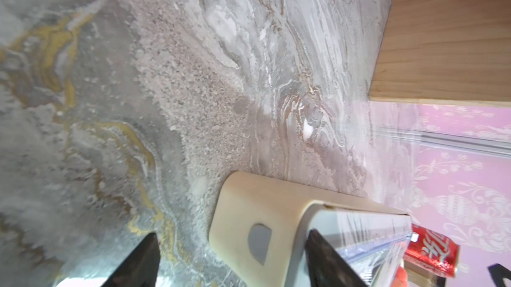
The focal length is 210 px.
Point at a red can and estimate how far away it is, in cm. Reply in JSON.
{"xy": [432, 252], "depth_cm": 36.5}
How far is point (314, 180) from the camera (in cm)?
23.2
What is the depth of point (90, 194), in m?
0.091
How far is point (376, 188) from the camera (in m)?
0.408
